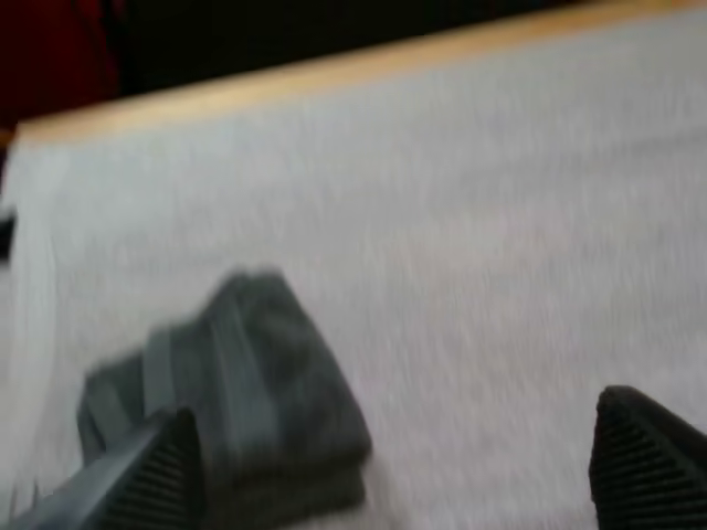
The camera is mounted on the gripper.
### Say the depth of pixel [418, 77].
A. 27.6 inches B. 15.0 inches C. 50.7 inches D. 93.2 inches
A

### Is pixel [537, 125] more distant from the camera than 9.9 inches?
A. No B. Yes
B

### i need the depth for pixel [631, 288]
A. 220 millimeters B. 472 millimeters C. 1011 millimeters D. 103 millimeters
B

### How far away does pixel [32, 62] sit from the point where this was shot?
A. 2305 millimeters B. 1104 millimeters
B

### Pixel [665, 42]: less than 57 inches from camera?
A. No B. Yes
B

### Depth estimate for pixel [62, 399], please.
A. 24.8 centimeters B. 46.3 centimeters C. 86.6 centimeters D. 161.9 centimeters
B

